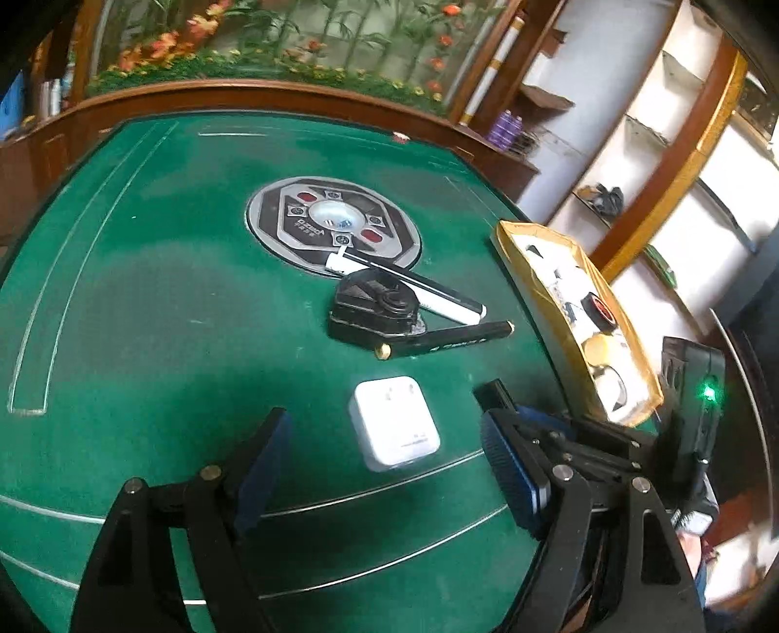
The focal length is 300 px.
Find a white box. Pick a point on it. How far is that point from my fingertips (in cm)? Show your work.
Where the fingertips would meet: at (385, 407), depth ≈ 13.1 cm
White box: at (393, 422), depth ≈ 14.9 cm
Forward = object depth - fingertip depth = 14.9 - 13.1 = 1.8 cm
Right of the fingertips ≈ 0.4 cm
Down from the fingertips ≈ 1.3 cm
Straight-line distance = √(forward² + right² + down²) = √(1.8² + 0.4² + 1.3²) = 2.3 cm
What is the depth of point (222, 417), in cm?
14.7
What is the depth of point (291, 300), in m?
0.21
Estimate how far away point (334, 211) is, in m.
0.31
